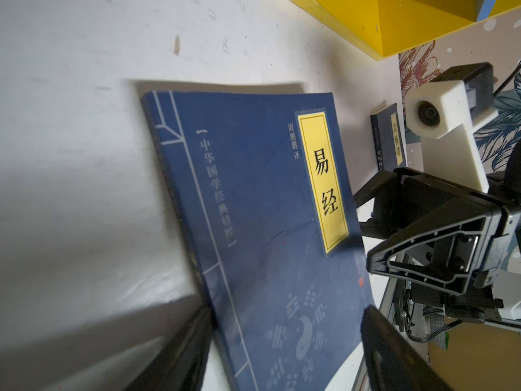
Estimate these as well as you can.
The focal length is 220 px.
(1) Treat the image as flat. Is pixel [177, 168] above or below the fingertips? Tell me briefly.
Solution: In the image, pixel [177, 168] is above the fingertips.
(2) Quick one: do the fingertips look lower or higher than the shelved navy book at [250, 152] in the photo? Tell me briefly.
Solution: In the photo, the fingertips appear lower than the shelved navy book at [250, 152].
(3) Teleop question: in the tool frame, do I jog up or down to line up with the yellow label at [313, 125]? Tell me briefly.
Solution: Go up.
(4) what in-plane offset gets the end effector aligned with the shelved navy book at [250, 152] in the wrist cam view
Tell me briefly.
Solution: The move is 0.6 in left and 2.1 in up.
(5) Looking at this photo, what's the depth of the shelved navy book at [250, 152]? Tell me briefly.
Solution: 4.4 in.
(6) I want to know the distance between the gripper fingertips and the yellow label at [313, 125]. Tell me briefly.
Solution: My estimate: 4.3 in.
